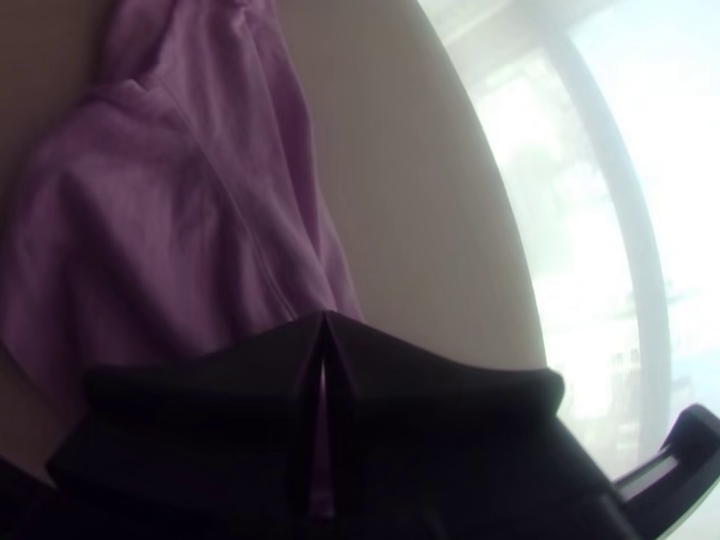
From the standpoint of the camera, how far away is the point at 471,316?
0.273 meters

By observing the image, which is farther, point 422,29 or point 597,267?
point 597,267

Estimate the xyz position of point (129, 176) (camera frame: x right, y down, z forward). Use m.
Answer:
(-0.084, -0.032, 0.102)

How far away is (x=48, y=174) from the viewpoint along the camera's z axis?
0.079 meters

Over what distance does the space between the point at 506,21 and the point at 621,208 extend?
15.04 inches

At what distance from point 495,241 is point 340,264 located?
21.8 centimetres

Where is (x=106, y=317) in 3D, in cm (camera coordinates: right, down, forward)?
(-8.1, 1.8, 9.0)

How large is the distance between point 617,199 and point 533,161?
159 millimetres

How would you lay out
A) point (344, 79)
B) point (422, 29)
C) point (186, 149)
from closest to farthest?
point (186, 149) < point (344, 79) < point (422, 29)

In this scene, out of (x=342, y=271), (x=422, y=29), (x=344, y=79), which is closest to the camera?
(x=342, y=271)

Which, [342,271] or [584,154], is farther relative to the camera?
[584,154]

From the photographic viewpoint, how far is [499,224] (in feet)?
1.158

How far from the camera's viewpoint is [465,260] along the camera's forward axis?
0.930 ft

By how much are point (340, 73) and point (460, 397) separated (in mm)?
254

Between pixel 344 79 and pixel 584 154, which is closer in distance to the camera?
pixel 344 79

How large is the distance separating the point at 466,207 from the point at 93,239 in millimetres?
291

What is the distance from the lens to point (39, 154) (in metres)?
0.079

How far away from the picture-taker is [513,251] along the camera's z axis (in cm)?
36.5

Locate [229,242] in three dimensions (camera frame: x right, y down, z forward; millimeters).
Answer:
(-48, -9, 121)

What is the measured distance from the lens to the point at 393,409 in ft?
0.123

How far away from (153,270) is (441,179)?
24.6cm

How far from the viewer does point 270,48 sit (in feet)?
0.571

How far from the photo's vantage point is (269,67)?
0.170m
